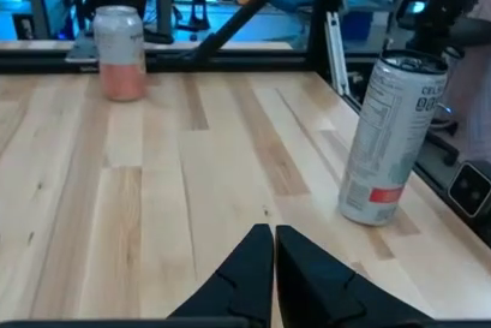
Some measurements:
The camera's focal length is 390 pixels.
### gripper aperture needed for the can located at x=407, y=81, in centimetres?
I'd estimate 5.4 centimetres.

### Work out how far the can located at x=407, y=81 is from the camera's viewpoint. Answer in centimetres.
29.3 centimetres or so.

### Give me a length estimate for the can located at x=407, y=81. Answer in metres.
around 0.157 metres

